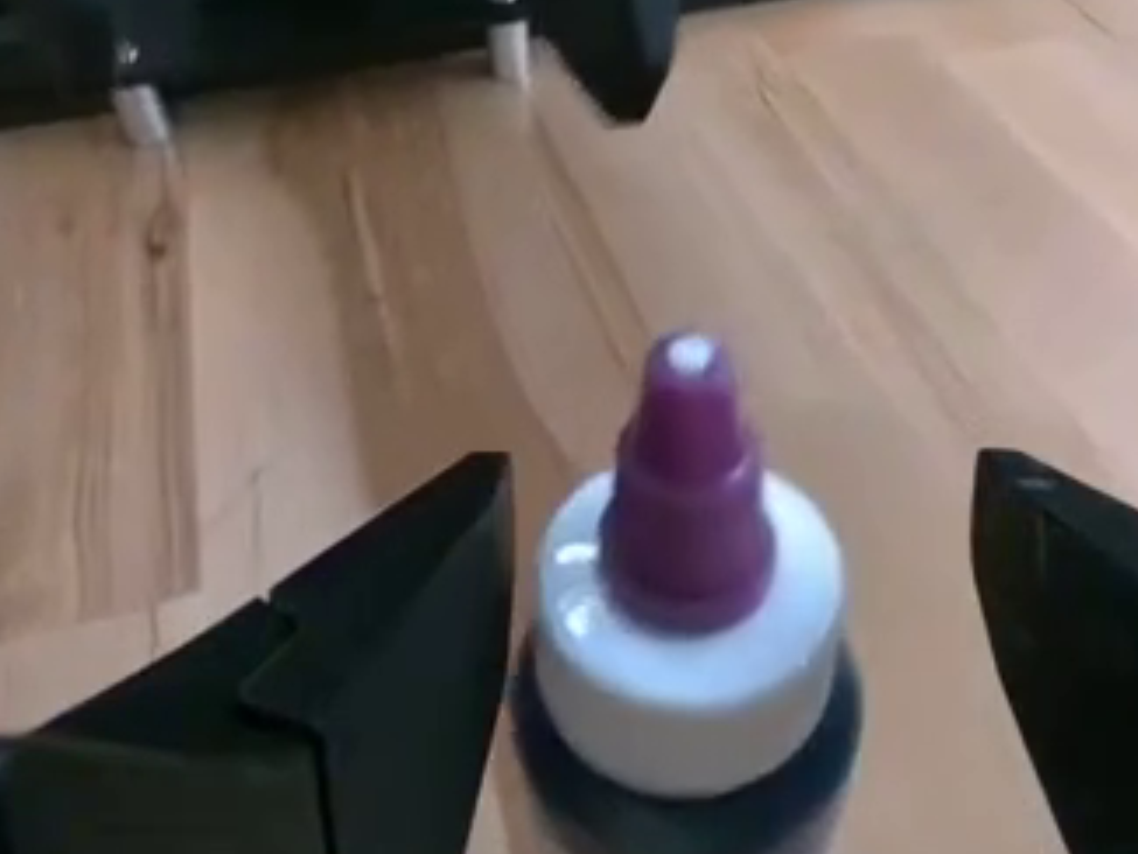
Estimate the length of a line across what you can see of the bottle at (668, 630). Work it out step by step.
True size ≈ 2.5 cm
Endpoints: (533, 630), (842, 630)
Size in the image = 842 - 533 = 309 px
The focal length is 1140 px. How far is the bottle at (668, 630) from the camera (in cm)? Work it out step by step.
Distance from the camera = focal length * true size / size in the image = 1140 * 2.5 / 309 = 9.2 cm
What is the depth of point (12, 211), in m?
0.29
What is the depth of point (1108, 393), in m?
0.24
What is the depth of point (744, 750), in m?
0.09
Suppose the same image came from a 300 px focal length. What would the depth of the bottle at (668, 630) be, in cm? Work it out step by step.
Distance from the camera = focal length * true size / size in the image = 300 * 2.5 / 309 = 2.4 cm
